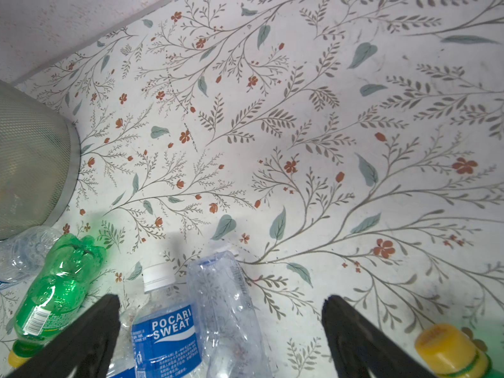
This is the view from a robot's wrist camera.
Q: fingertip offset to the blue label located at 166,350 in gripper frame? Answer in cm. In gripper coordinates, the offset from the fingertips to the blue label located at 166,350 is 4.8 cm left, 10.8 cm down and 4.1 cm forward.
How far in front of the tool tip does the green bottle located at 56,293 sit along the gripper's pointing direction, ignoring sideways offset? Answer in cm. The gripper's remaining advance to be level with the green bottle located at 56,293 is 11.3 cm.
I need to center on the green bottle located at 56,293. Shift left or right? With the gripper as reference, the green bottle located at 56,293 sits to the left.
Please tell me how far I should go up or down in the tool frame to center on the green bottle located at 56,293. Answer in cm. The TCP, moving up or down in the end effector's frame to center on the green bottle located at 56,293, needs to go 13.5 cm down.
